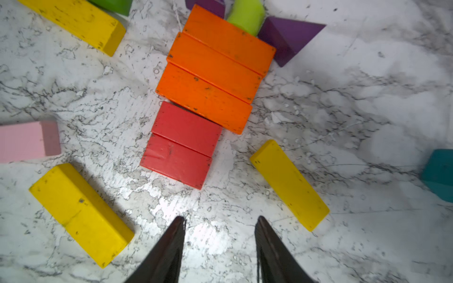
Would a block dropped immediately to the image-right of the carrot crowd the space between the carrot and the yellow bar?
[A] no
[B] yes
[B] yes
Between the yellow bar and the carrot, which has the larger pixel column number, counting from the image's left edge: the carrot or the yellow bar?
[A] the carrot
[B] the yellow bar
[B] the yellow bar
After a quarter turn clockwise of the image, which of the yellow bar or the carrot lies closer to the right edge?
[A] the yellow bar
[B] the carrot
[B] the carrot
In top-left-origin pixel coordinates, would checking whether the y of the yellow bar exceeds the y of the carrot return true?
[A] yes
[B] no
[A] yes
